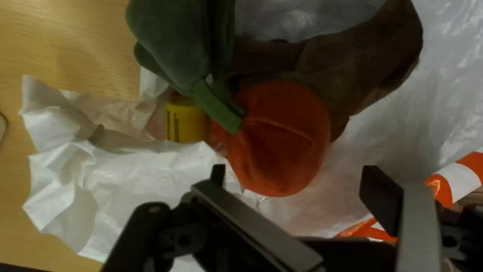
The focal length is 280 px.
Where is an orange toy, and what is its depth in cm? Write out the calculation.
Position in the image: (279, 144)
Edges: (250, 86), (306, 186)
Size in pixels = sqrt((306 - 250)**2 + (186 - 86)**2) = 115 px
Physical size ~ 7.8 cm
Depth = focal length * physical size / size in pixels = 280 * 7.8 / 115 = 19.0 cm
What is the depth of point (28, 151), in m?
0.36
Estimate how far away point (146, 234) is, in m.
0.09
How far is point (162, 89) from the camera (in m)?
0.28
